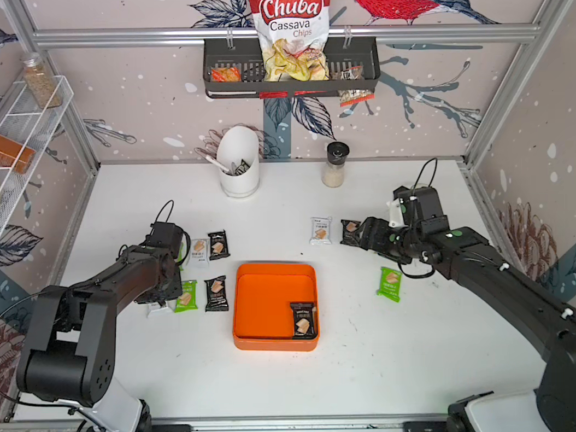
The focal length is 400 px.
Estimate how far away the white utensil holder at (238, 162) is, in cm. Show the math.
Real size ≈ 19.6 cm
Edges: (238, 126), (238, 197)
Size in pixels = 197 − 126 = 71 px
Distance from the camera = focal length × real size ÷ size in pixels = 400 × 19.6 ÷ 71 = 110.4 cm
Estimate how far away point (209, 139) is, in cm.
122.1
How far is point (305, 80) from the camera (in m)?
0.884
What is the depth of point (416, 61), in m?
1.049
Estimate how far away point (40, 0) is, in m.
0.899
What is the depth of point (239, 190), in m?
1.107
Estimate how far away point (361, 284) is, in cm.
95.5
